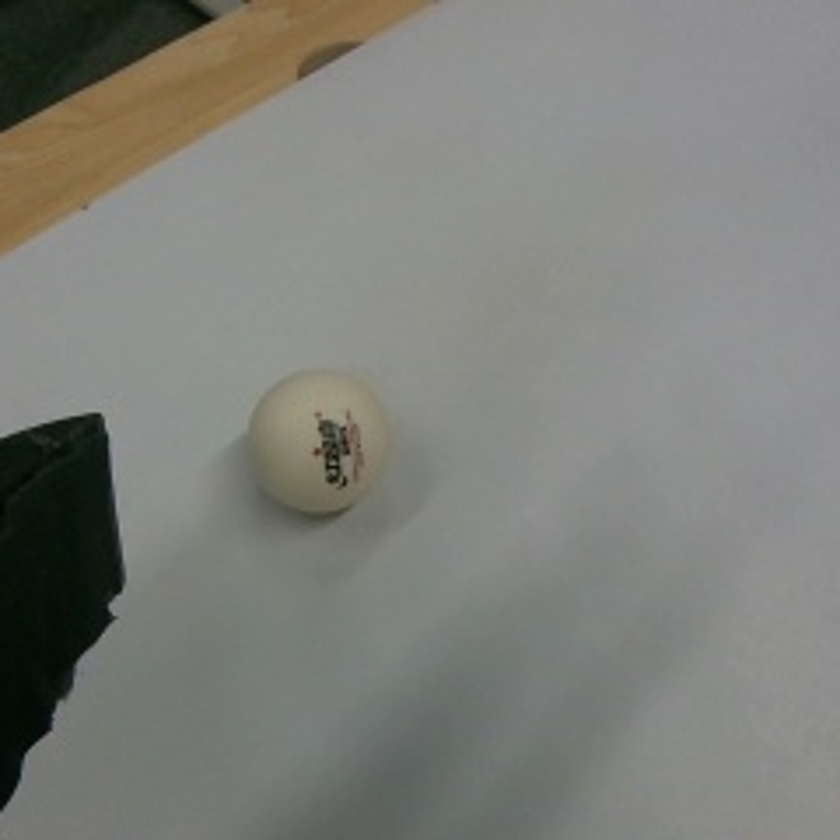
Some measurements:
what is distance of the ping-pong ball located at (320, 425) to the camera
199mm, roughly.
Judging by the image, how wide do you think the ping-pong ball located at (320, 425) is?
I'd say 38mm.
